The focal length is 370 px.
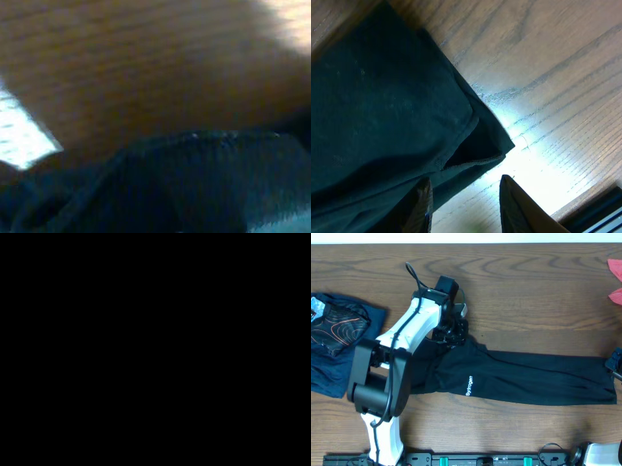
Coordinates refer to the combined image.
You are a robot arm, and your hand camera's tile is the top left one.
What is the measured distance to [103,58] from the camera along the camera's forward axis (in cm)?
11.2

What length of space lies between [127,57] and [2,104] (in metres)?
0.038

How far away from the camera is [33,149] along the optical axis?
121 millimetres

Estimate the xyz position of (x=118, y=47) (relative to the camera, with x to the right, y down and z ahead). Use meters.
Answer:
(-0.011, -0.021, 0.111)

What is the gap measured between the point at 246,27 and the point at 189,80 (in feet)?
0.083

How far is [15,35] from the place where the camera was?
104 millimetres

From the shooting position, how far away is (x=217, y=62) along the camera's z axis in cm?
12.1

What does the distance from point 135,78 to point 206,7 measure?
31 millimetres

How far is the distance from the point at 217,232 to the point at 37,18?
7.2 centimetres

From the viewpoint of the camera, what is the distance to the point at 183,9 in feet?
0.361

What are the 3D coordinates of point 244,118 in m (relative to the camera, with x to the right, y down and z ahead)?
(0.033, 0.001, 0.135)

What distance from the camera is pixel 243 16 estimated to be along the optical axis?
0.379 feet

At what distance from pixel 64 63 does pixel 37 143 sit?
1.09 inches

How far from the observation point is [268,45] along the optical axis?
12.3 centimetres

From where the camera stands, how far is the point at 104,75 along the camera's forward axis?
0.376 ft

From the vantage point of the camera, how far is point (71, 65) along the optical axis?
11.1 cm

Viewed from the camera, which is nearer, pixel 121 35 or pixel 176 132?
pixel 121 35

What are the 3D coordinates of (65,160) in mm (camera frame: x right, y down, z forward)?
(-28, 14, 126)
